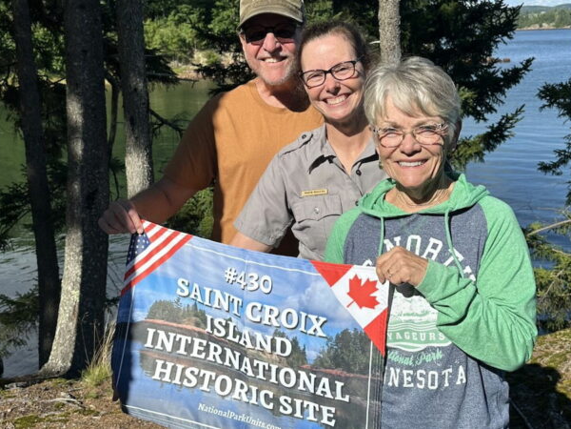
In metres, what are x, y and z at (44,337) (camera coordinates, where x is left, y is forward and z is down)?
(4.15, 12.03, 2.12)

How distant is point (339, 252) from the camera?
225cm

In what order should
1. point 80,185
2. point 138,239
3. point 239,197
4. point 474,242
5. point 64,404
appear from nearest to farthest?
1. point 474,242
2. point 138,239
3. point 239,197
4. point 64,404
5. point 80,185

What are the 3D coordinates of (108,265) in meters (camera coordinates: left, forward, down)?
(4.86, 19.22, 1.40)

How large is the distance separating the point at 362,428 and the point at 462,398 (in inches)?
13.1

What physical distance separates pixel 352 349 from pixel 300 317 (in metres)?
0.22

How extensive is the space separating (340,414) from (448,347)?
1.45 ft

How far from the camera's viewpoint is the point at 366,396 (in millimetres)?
2123

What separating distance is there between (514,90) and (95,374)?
1705 inches

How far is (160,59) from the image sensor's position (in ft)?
42.0

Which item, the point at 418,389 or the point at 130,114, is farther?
the point at 130,114

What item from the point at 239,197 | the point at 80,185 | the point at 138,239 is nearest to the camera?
the point at 138,239

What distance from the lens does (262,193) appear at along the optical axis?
275cm

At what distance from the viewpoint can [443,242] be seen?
2.01m

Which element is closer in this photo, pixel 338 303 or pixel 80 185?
pixel 338 303

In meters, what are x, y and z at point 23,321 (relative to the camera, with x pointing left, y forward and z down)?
(4.83, 12.89, 1.97)

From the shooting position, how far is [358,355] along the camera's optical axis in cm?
214

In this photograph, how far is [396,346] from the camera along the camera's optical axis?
2.08 m

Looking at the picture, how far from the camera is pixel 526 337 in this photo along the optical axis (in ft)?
6.25

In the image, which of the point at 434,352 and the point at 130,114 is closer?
the point at 434,352

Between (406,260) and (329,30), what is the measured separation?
1150 millimetres

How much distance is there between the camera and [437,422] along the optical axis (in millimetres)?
2002

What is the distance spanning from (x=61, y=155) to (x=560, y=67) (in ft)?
165
